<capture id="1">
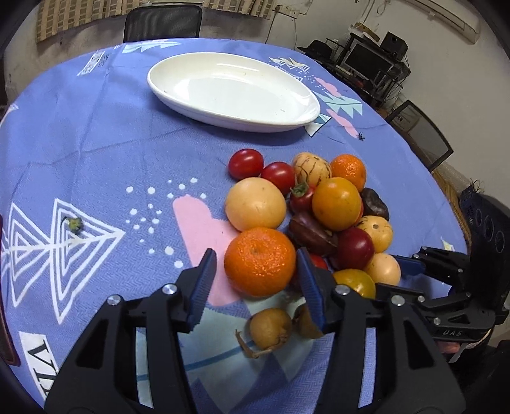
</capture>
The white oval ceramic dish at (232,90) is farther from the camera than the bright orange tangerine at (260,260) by 0.158 m.
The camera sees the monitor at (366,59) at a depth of 1.158 m.
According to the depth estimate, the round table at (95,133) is 0.153 m from the camera.
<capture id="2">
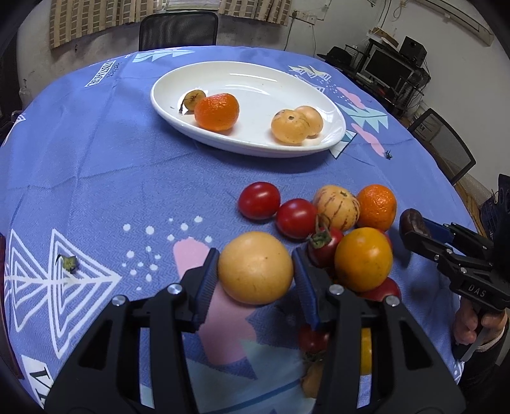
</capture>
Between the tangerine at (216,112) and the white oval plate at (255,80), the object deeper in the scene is the white oval plate.
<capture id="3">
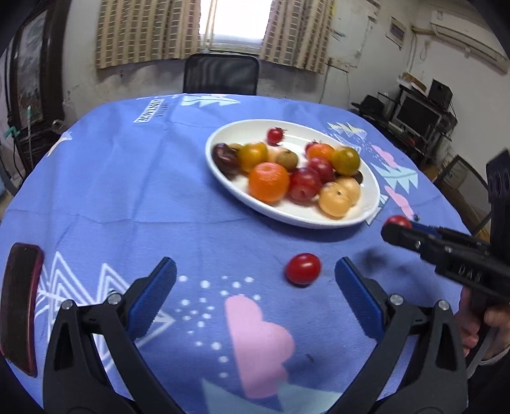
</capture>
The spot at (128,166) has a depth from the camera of 0.236 m.
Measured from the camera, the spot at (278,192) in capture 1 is 0.146 m away.
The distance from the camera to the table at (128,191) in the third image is 0.203 m.
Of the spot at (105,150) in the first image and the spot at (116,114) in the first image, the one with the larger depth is the spot at (116,114) in the first image.
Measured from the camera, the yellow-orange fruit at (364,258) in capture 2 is 0.089 m away.
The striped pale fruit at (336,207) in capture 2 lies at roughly 0.137 m from the camera.
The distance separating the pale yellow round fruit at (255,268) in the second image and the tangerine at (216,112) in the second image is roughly 0.143 m.
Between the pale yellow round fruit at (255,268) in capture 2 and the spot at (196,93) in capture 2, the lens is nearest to the pale yellow round fruit at (255,268) in capture 2.
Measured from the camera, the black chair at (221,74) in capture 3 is 0.916 m away.
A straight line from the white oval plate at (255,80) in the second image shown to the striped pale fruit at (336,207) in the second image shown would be 0.274 m long.
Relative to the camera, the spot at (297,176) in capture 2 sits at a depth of 0.188 m.
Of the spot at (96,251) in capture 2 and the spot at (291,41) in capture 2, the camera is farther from the spot at (291,41) in capture 2.
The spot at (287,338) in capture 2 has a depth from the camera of 0.105 m.
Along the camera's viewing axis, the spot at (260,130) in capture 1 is 0.197 m out.
